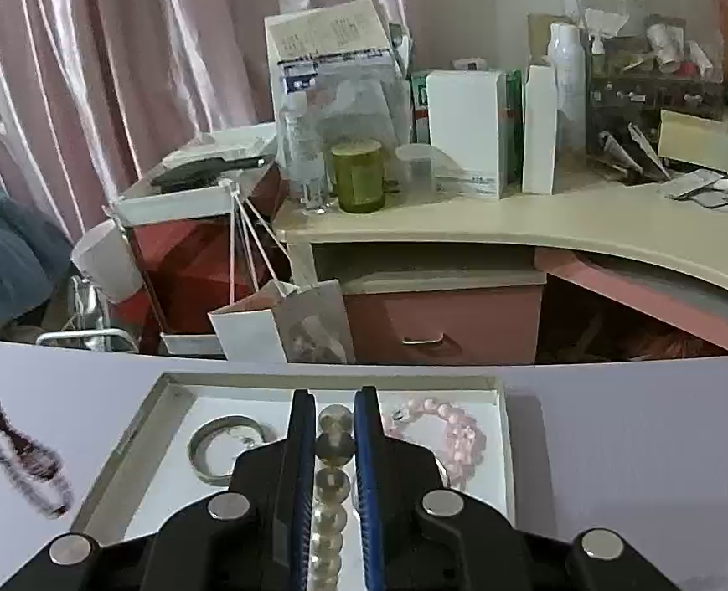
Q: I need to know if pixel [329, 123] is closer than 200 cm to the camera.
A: yes
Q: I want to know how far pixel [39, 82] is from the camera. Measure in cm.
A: 91.3 cm
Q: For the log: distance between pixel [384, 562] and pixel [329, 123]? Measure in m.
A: 0.726 m
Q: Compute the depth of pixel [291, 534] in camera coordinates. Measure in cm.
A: 7.5 cm
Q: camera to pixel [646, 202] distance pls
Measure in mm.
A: 698 mm
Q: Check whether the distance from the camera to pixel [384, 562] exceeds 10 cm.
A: no
